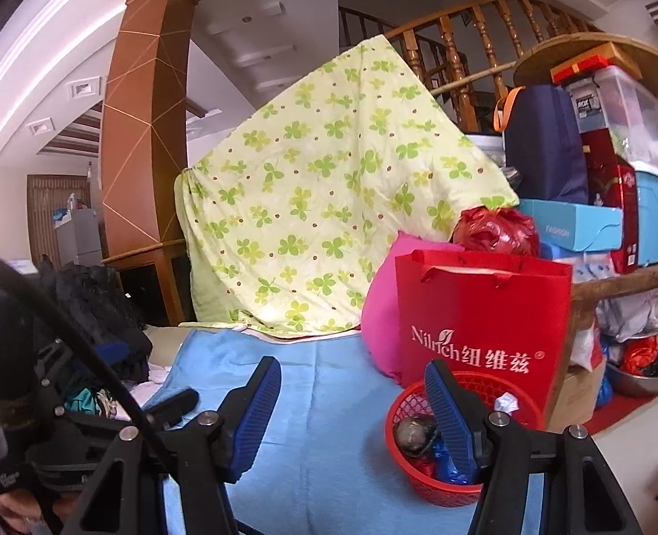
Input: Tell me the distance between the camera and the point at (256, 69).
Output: 306.8 centimetres.
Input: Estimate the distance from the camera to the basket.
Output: 31.8 centimetres.
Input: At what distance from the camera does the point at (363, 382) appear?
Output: 70.1 centimetres.
